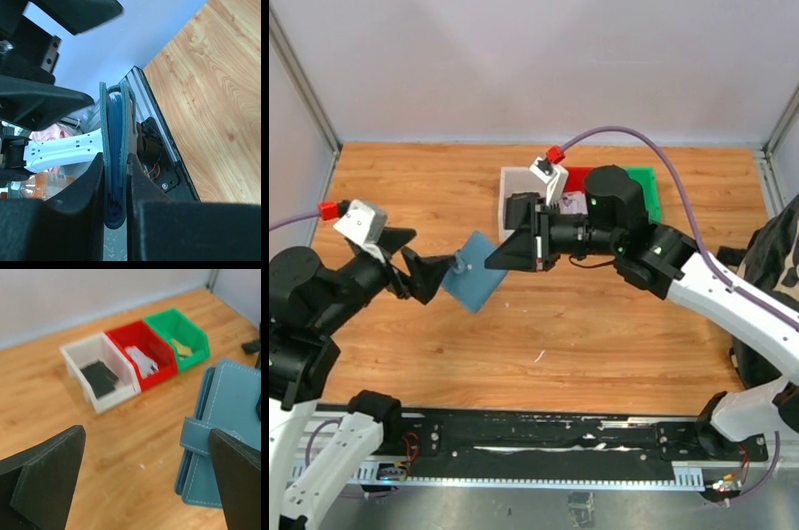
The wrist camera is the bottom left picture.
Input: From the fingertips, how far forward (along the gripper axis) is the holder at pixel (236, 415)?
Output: Still 17 mm.
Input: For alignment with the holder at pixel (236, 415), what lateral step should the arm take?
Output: Maybe 65 mm right.
